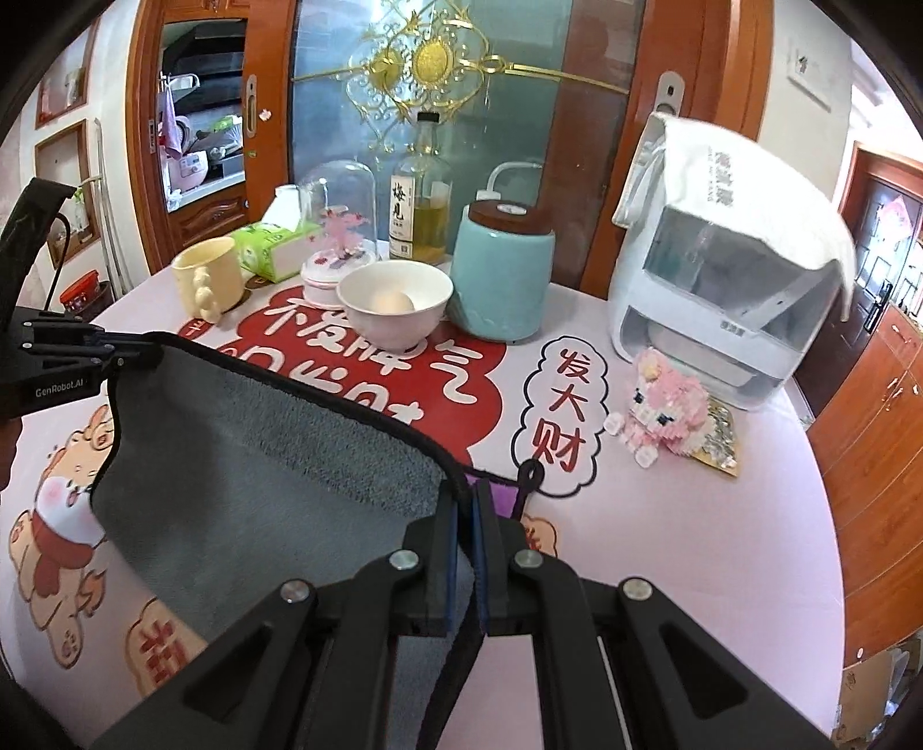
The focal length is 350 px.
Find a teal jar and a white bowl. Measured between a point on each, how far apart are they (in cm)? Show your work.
Teal jar: at (502, 277), depth ≈ 32.3 cm
White bowl: at (396, 300), depth ≈ 33.3 cm
Offset in the image plane ≈ 10.5 cm
Depth offset = 33.3 - 32.3 = 1.0 cm
Total distance = sqrt(offset in the image plane^2 + depth offset^2) = sqrt(10.5^2 + 1.0^2) = 10.5 cm
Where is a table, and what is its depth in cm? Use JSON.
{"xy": [721, 548], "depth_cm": 22.0}
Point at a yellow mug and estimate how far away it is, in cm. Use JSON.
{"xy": [208, 280], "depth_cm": 30.8}
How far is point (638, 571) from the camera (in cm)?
21.0
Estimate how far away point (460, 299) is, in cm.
35.2
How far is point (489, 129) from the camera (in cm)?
41.4
